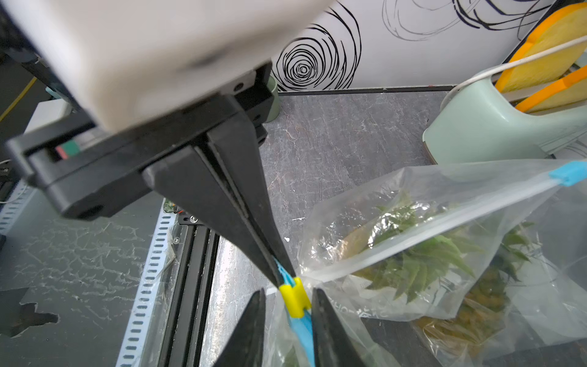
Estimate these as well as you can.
the point at (x=197, y=319) / the point at (x=414, y=121) distance (centimeters):
60.4
the point at (x=197, y=319) distance from viewpoint (centimeters):
35.2
the point at (x=414, y=121) depth estimate (centimeters):
50.0
the point at (x=303, y=165) distance to camera (centimeters):
46.7
the point at (x=213, y=117) camera range (centimeters):
8.3
the point at (x=200, y=180) camera depth (centimeters):
8.0
